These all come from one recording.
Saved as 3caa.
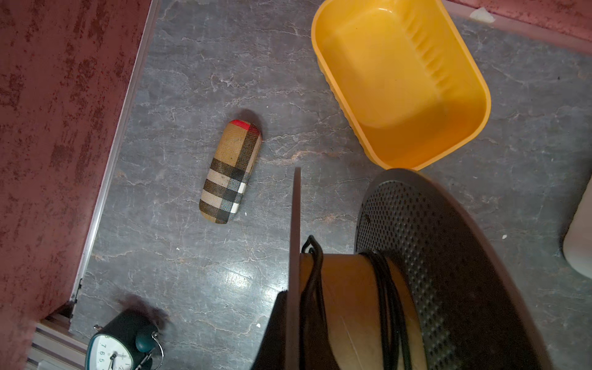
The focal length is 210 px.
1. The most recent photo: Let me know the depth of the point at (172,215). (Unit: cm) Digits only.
37.0
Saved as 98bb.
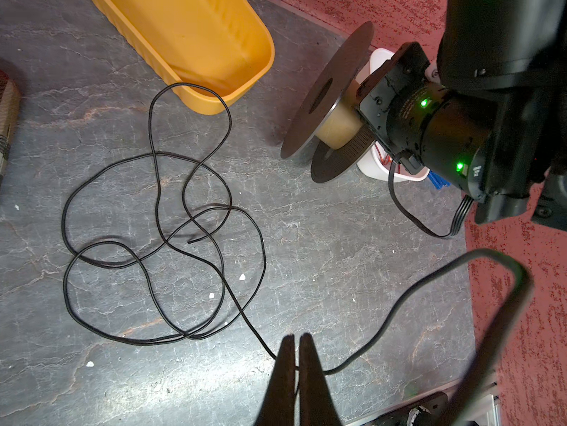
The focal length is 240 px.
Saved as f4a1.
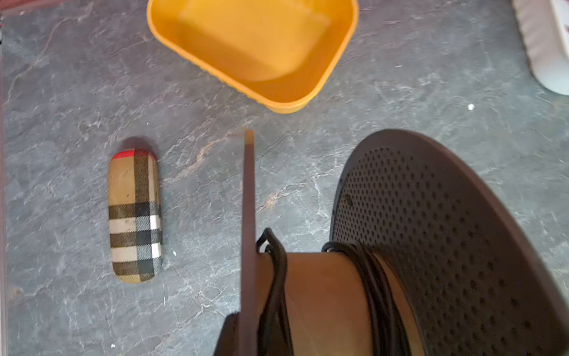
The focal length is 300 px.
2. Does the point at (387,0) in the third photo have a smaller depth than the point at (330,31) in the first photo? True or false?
false
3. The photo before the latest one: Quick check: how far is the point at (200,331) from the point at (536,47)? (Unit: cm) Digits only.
38.8
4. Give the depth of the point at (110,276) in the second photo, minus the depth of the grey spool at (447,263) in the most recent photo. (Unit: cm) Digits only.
20.6
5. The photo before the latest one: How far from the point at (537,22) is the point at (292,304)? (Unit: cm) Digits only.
38.1
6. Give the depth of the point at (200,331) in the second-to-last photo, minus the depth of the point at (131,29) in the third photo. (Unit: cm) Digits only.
-8.6
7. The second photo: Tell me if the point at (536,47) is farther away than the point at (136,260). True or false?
false
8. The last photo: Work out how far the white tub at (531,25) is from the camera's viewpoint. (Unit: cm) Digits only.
38.0
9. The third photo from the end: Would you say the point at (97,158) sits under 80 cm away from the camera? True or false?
true
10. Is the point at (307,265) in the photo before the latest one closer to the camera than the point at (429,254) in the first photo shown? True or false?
false
